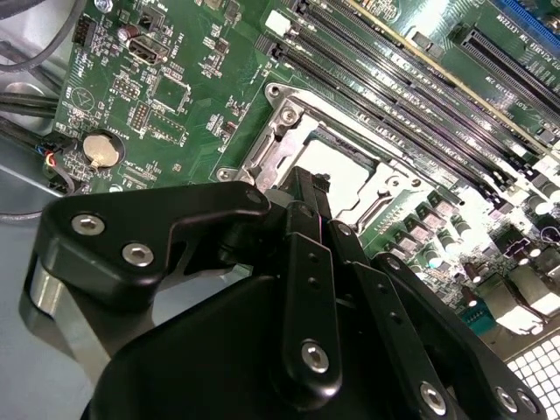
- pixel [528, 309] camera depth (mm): 206
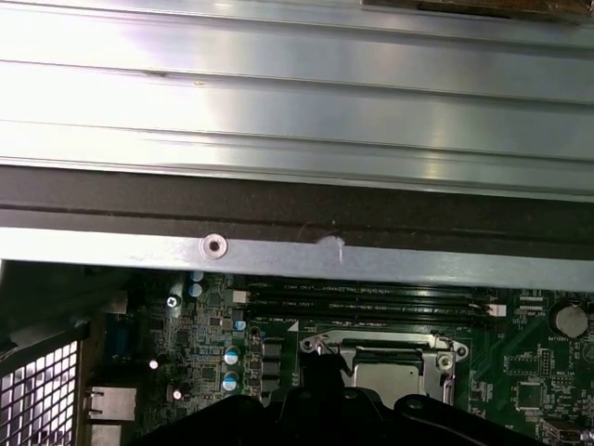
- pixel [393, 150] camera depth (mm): 256
